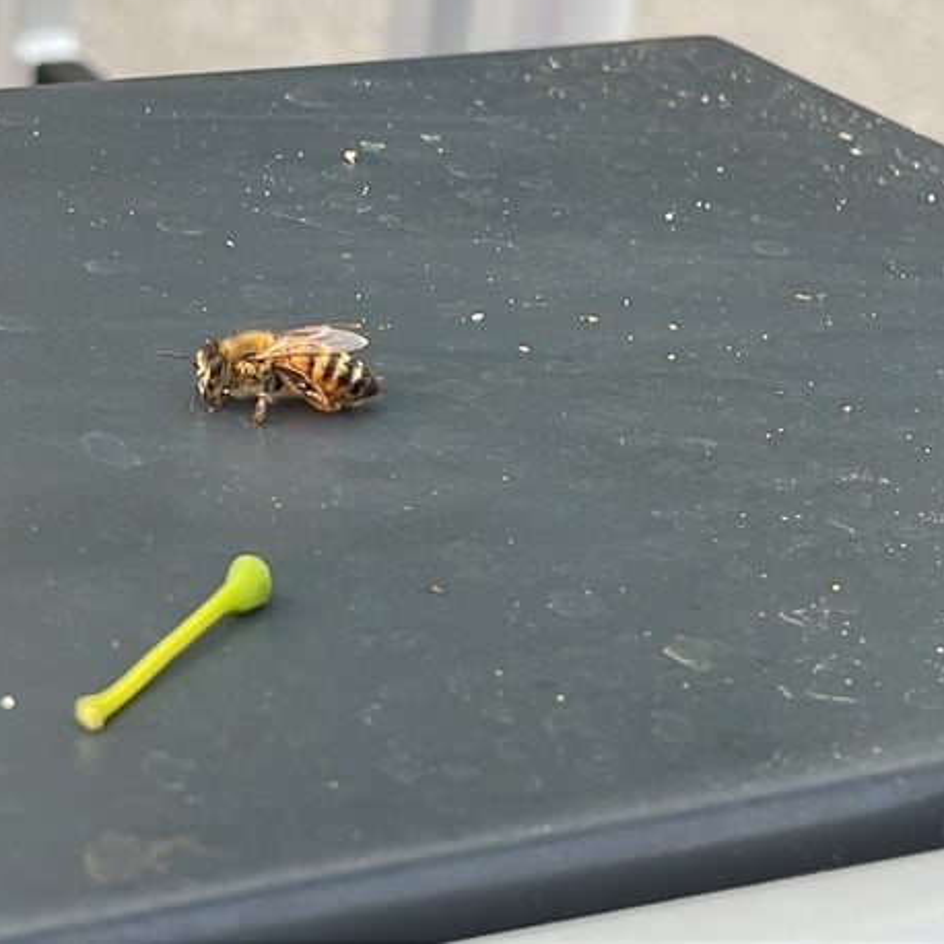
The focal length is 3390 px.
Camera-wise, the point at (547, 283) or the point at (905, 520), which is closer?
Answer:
The point at (905, 520)
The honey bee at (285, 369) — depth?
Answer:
0.246 m
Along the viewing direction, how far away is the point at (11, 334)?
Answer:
0.261 m
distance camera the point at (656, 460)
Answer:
0.246 m
